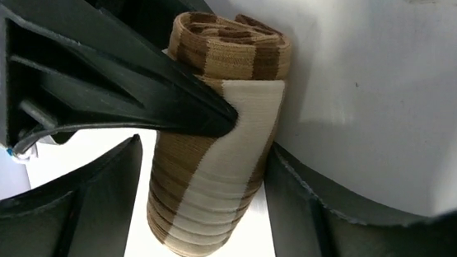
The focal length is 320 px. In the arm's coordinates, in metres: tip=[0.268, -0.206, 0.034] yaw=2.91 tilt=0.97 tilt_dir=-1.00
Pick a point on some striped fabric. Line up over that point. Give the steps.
Striped fabric: at (205, 181)
Going straight down, the gripper lands at: (201, 145)
Gap right in the image ≈ 0.021 m
Gap up in the image ≈ -0.003 m
Image right, in the arm's axes = (cos(yaw), sin(yaw)) = (cos(2.91), sin(2.91)) = (-0.973, 0.230)
Image up, in the arm's axes = (-sin(yaw), cos(yaw)) = (-0.230, -0.973)
Move = gap right · image right + gap up · image up = 0.021 · (-0.973, 0.230) + (-0.003) · (-0.230, -0.973) = (-0.020, 0.008) m
New position = tip + move = (0.268, -0.206) + (-0.020, 0.008) = (0.248, -0.198) m
Distance to move = √((-0.020)² + 0.008²) = 0.022 m
Lined up before moving (within 0.02 m)? 0.022 ≥ 0.02, so no
